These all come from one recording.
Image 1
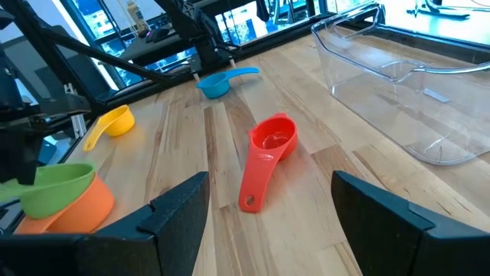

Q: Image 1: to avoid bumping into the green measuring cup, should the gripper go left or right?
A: Right.
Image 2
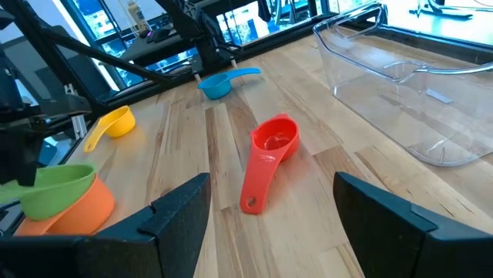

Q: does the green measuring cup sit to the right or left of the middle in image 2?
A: Left.
